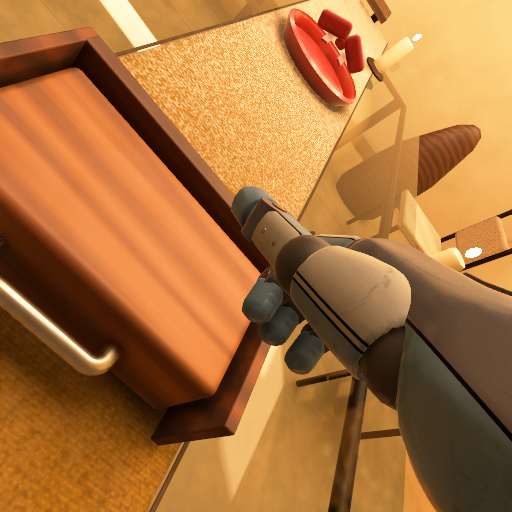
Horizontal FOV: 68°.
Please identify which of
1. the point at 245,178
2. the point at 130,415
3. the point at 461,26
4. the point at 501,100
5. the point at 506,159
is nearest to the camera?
the point at 130,415

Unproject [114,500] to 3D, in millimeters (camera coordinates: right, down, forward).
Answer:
(-114, 197, 305)

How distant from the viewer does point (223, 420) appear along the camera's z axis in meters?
0.29

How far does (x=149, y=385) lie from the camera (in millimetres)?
327

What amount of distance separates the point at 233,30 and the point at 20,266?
2.378 ft

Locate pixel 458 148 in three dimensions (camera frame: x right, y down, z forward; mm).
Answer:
(1291, -685, 2407)

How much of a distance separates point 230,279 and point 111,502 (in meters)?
0.21

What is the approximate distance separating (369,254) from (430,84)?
3.56 m

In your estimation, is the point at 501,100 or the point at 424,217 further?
the point at 501,100

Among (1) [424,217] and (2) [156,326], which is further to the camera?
(1) [424,217]

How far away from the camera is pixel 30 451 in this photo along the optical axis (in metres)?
0.28

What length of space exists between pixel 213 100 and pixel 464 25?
9.963 feet

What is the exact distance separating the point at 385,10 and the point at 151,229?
2570 mm

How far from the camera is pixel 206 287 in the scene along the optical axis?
0.34 meters

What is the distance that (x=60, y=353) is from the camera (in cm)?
27.4

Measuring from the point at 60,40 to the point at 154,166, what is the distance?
0.403 feet

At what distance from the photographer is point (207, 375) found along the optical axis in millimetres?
305

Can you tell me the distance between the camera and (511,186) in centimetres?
330.3

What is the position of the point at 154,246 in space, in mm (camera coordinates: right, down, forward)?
(-86, -8, 318)

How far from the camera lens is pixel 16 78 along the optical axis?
0.30 meters

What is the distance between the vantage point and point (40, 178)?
0.27 m

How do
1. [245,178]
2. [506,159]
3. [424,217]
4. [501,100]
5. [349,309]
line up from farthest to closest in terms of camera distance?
[506,159]
[501,100]
[424,217]
[245,178]
[349,309]
